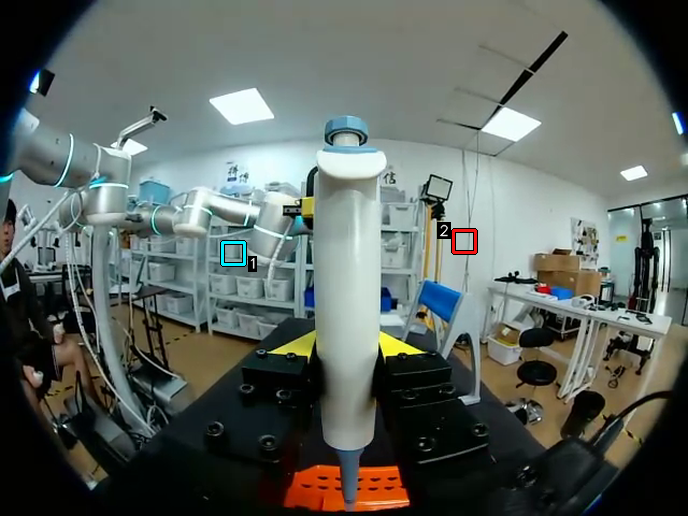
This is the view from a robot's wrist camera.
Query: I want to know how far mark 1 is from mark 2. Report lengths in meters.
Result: 2.83 m
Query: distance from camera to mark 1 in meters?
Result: 2.32 m
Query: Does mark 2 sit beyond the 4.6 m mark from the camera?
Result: no
